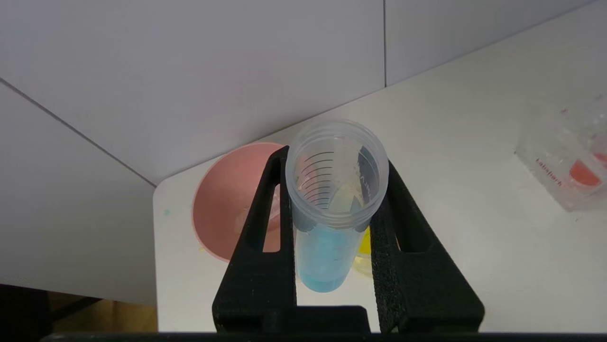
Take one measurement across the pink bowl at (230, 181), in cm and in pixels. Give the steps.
Physical size ≈ 13.6 cm
Edges: (203, 246), (251, 144)
Size in pixels = √((251 − 203)² + (246 − 144)²) = 113 px
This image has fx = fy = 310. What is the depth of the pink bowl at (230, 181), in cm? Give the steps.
Distance from the camera = focal length × physical size / size in pixels = 310 × 13.6 / 113 = 37.3 cm
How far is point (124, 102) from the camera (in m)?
0.35
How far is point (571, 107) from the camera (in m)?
0.31
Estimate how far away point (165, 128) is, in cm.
40.2
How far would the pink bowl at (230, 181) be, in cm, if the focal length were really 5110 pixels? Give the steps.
Distance from the camera = focal length × physical size / size in pixels = 5110 × 13.6 / 113 = 615.0 cm
